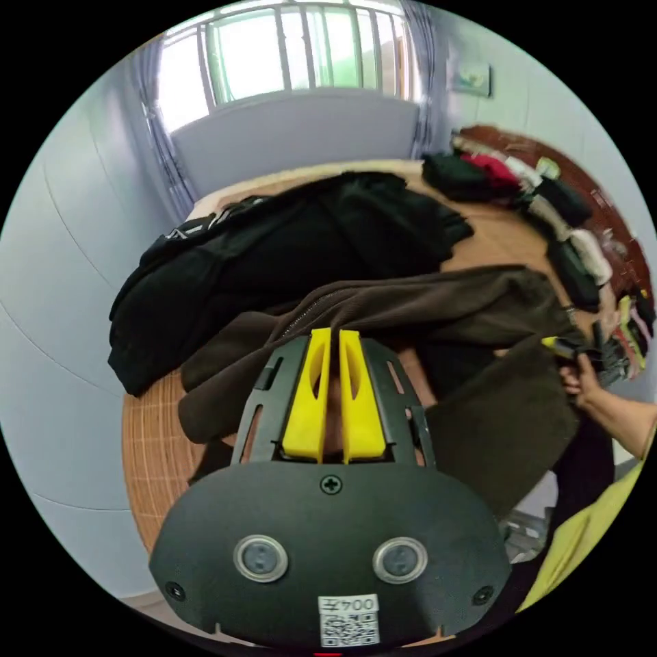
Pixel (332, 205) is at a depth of 40.7 cm.
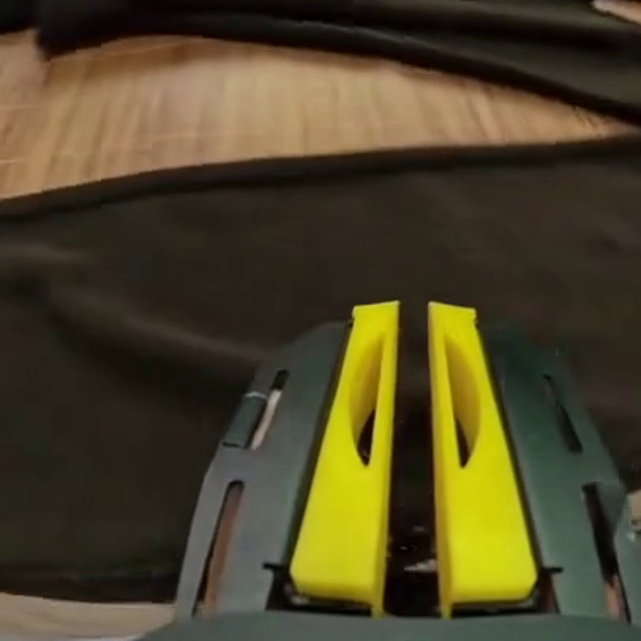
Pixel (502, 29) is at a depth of 39.7 cm.
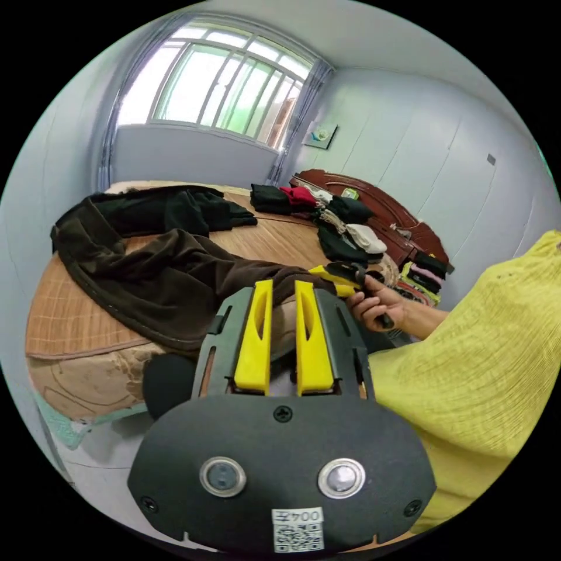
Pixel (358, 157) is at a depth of 175.0 cm.
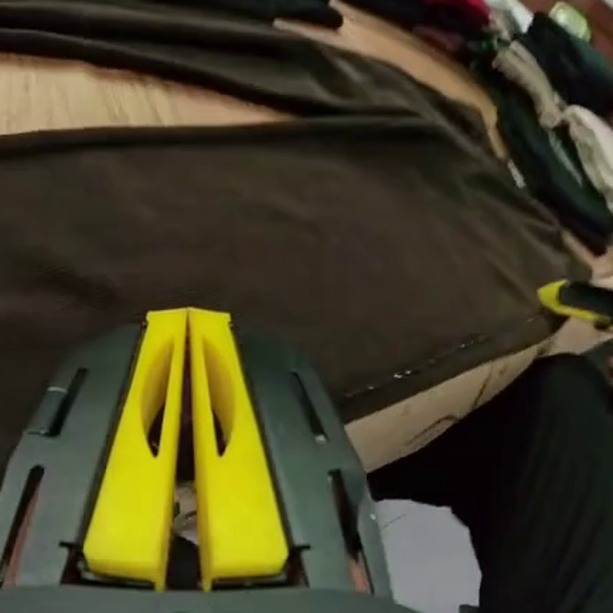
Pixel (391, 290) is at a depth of 36.0 cm.
